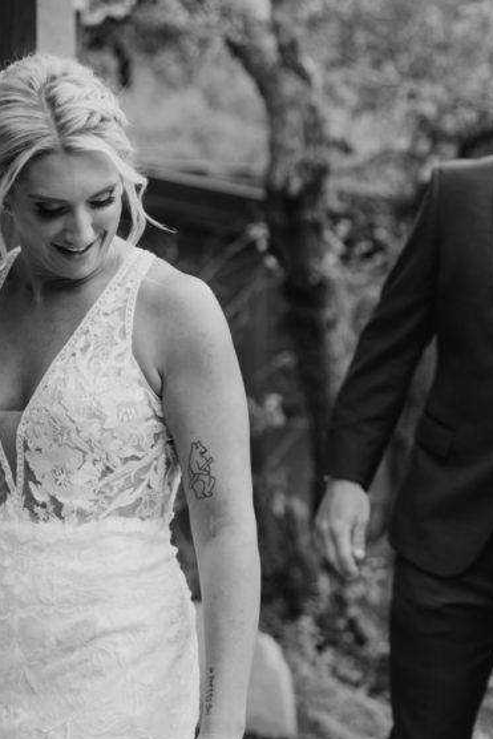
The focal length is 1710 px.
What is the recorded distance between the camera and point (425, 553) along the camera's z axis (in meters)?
3.19

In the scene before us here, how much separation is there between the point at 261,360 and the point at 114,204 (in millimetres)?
6877

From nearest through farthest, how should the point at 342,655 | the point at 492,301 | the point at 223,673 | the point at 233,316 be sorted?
the point at 223,673
the point at 492,301
the point at 342,655
the point at 233,316

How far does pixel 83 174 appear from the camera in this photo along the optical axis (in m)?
2.30

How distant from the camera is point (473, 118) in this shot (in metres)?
7.07

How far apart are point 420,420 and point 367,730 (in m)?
2.93

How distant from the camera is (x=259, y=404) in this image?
784 centimetres

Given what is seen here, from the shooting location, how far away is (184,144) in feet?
39.1

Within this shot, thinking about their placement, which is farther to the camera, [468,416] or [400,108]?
[400,108]

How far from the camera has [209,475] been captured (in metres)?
2.36

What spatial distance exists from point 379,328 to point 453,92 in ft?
13.3

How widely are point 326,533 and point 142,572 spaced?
94 centimetres

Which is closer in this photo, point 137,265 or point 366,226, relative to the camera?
point 137,265

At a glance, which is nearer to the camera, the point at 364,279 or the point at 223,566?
the point at 223,566

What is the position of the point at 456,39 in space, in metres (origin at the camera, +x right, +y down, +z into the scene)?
(0.89, -1.39, 7.20)

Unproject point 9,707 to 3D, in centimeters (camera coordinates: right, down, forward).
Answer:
(-32, 46, 235)

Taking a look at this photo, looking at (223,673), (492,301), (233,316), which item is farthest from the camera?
(233,316)

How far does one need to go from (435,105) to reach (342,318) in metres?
1.01

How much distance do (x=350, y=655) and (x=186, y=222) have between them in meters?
3.14

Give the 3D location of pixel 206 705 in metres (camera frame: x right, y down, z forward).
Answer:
(-0.05, 0.45, 2.31)

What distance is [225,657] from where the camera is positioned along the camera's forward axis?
2.31 metres

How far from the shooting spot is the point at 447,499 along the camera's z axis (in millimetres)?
3187

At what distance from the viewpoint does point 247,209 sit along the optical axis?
28.6 feet
